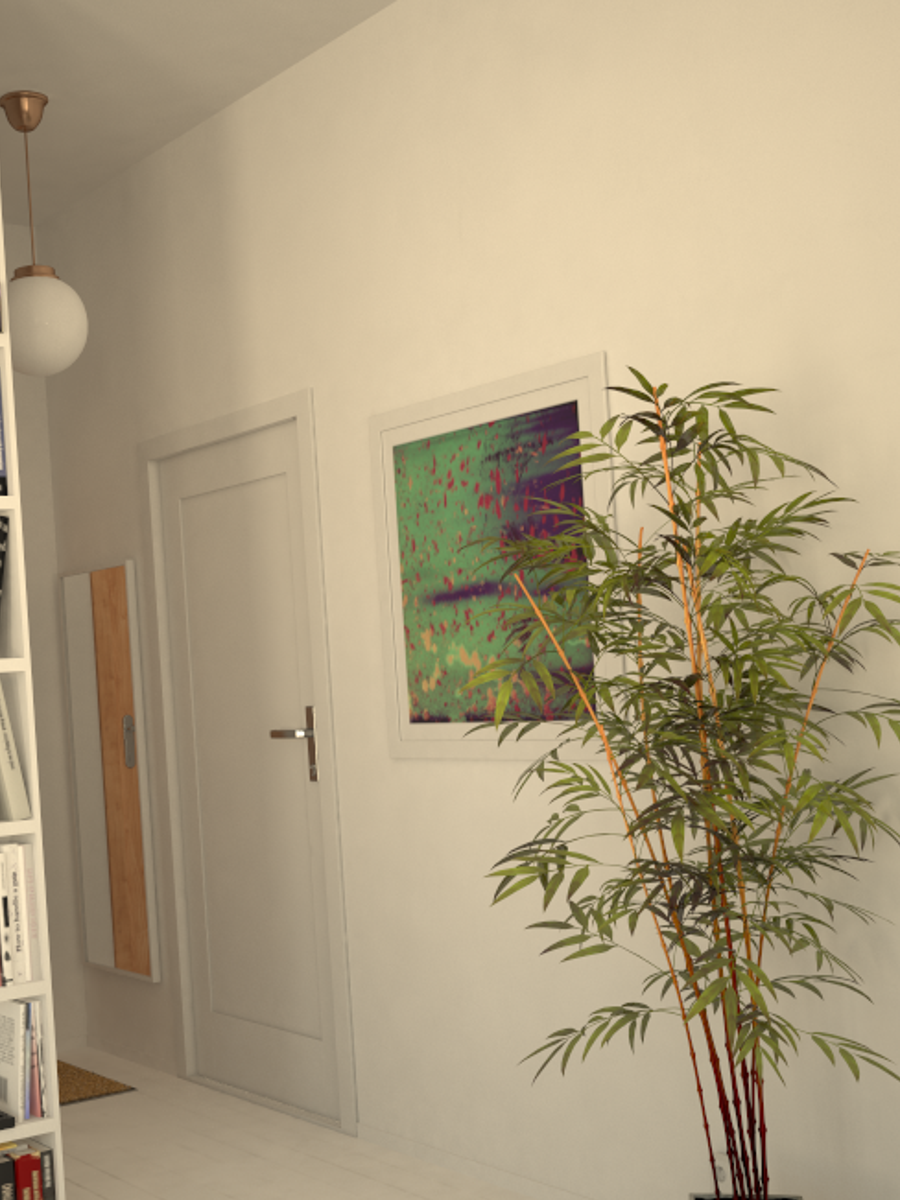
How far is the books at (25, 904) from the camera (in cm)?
369.7
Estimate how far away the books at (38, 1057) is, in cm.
368.0
